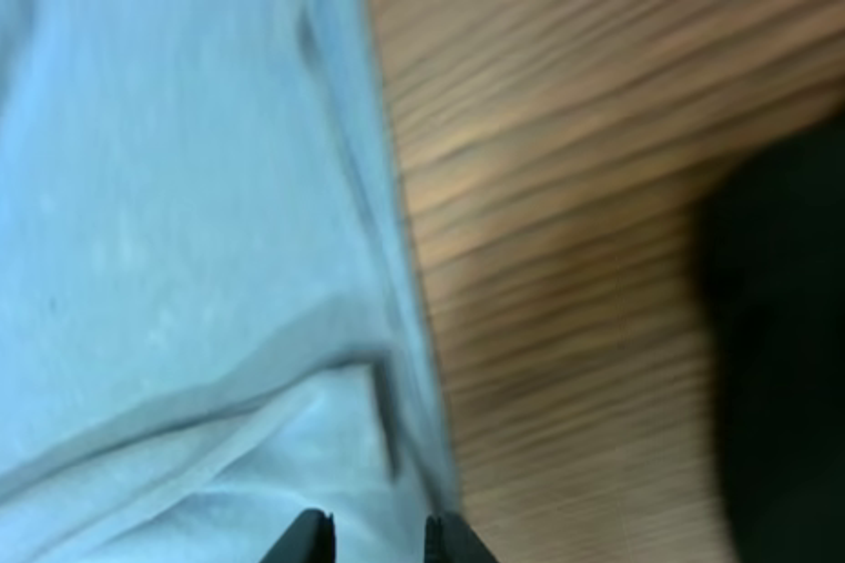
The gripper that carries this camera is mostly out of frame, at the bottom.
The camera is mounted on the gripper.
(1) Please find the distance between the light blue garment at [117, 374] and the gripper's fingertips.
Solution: I'd put it at 146 millimeters.
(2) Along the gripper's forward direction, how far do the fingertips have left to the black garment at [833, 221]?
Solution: 59 millimeters ahead.
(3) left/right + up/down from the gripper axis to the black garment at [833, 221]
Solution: You'd move 102 millimeters right and 38 millimeters up.
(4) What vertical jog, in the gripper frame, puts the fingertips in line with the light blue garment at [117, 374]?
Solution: Move the gripper 31 millimeters down.
